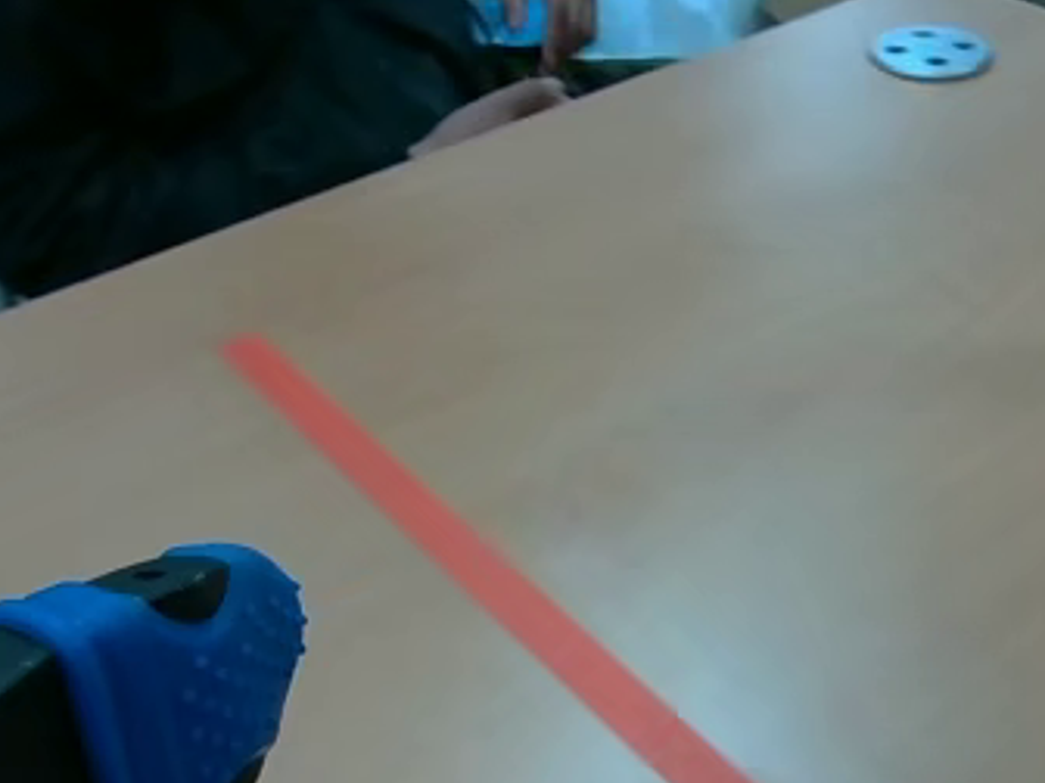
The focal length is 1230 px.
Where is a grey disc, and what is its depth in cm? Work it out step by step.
Pixel: (937, 54)
Edges: (872, 52), (990, 52)
Apparent size = 990 - 872 = 118 px
True size ≈ 7.2 cm
Distance from the camera = focal length · true size / apparent size = 1230 · 7.2 / 118 = 75.1 cm
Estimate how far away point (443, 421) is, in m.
0.501
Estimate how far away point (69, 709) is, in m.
0.085
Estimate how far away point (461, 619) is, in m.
0.423
